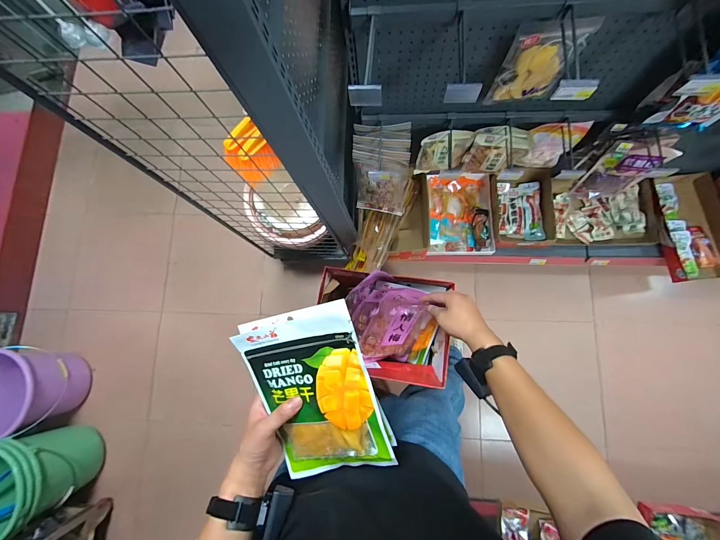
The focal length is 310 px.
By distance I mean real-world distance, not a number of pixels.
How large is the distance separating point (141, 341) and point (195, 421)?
0.465 m

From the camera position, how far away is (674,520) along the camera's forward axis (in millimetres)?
1034

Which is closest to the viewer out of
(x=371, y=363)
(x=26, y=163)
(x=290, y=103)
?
(x=290, y=103)

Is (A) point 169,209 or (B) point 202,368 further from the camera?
(A) point 169,209

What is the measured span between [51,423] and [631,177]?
236.2cm

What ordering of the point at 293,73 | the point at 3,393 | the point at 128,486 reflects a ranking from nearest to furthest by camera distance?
the point at 293,73
the point at 3,393
the point at 128,486

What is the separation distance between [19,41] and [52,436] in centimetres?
216.2

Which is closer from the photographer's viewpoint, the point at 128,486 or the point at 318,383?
the point at 318,383

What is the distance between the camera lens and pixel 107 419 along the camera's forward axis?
143.1cm

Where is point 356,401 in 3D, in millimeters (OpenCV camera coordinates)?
(-5, 178, 424)

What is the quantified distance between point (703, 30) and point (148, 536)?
2380 mm

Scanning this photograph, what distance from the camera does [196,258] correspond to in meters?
1.478

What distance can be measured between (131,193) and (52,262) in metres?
0.523

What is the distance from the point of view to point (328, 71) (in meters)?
0.909

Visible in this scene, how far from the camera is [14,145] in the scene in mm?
1877

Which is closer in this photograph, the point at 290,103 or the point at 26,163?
the point at 290,103

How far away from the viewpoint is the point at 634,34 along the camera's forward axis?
0.667 meters

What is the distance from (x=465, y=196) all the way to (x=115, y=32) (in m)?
2.164

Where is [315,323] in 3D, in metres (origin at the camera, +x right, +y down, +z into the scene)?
(-0.059, 0.072, 0.418)

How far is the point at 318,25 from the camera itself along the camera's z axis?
80.6cm

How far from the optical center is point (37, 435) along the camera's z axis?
4.097 feet

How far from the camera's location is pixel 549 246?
122.3cm

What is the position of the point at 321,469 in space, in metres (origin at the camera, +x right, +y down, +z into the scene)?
(-0.060, 0.307, 0.480)
